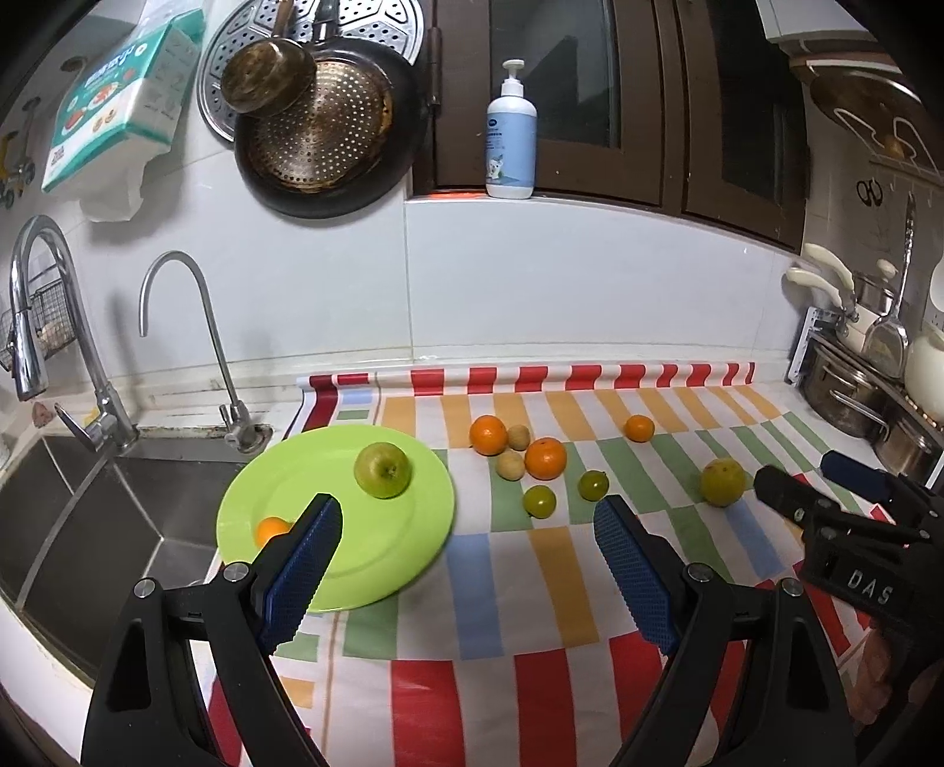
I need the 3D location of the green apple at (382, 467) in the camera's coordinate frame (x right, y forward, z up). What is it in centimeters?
(-7.3, 30.1, -5.7)
